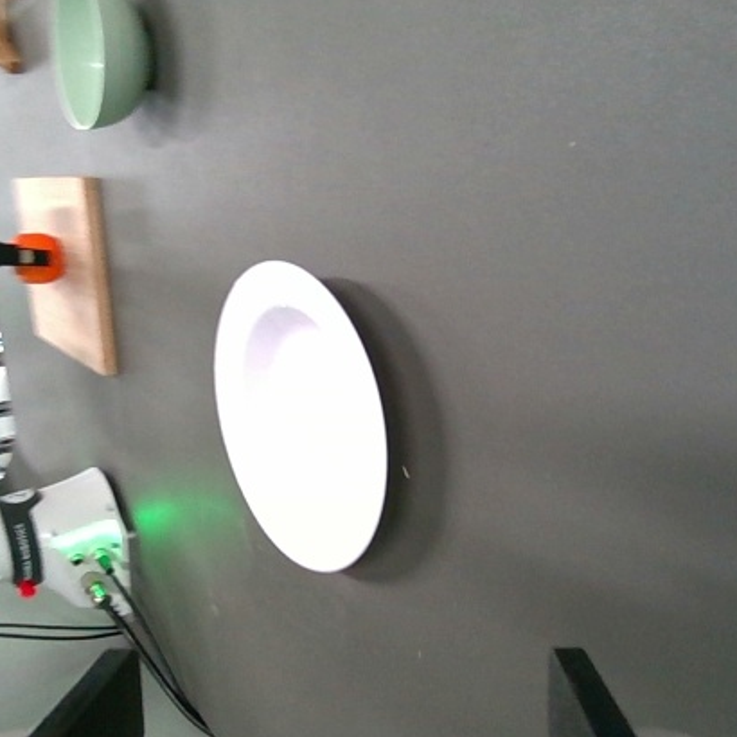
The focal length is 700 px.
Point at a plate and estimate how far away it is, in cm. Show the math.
Position in the image: (304, 412)
Edge pixels: (267, 261), (336, 572)
Size in the image = sqrt((336 - 267)^2 + (572 - 261)^2) = 319 px
True size: about 21.5 cm
Distance = focal length * true size / size in the image = 700 * 21.5 / 319 = 47.2 cm
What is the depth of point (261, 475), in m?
0.56
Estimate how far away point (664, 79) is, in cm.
27.2
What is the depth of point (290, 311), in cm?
48.3
